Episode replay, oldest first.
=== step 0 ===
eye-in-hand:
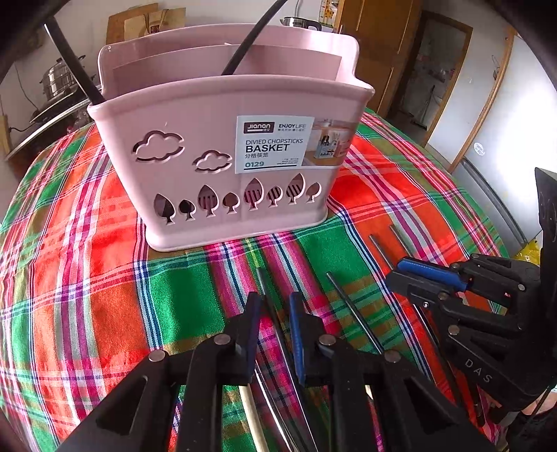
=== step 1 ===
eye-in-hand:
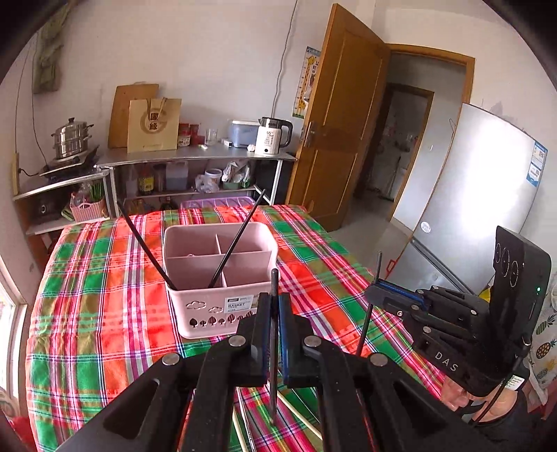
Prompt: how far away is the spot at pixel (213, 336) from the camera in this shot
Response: 296 millimeters

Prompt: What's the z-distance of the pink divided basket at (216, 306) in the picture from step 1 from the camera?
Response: 261 millimeters

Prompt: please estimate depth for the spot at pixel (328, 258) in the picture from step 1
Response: 515 millimeters

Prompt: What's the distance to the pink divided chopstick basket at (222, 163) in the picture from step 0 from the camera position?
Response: 101 millimeters

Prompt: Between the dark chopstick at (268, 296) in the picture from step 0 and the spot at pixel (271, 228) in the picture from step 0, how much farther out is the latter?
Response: 27 millimeters

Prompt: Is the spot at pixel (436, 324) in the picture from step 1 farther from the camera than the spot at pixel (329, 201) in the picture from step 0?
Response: no

